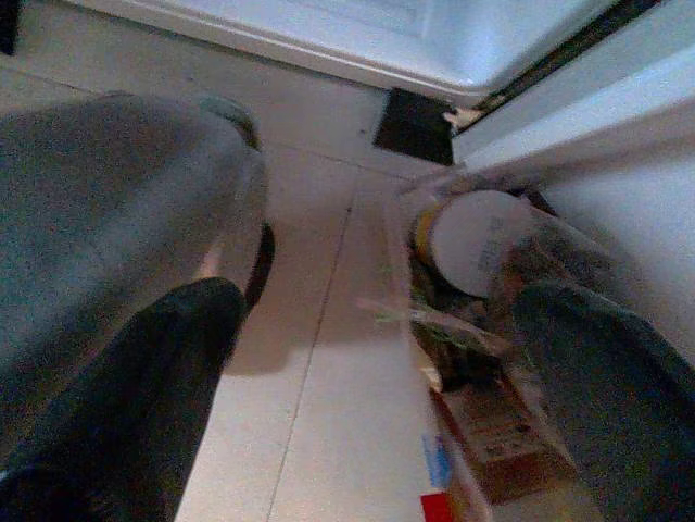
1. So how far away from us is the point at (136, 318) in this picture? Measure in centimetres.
Maybe 7.3 centimetres.
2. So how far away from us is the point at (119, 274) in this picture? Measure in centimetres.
Maybe 10.5 centimetres.
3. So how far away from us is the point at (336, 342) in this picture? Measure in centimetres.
Maybe 54.9 centimetres.
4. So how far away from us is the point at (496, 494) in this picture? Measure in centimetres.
Maybe 28.9 centimetres.
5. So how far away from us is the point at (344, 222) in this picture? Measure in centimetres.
Maybe 53.1 centimetres.
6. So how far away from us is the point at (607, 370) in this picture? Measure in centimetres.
Maybe 7.3 centimetres.
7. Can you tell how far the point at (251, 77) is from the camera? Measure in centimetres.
The depth is 47.9 centimetres.
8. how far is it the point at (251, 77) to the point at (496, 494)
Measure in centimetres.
Approximately 44.8 centimetres.
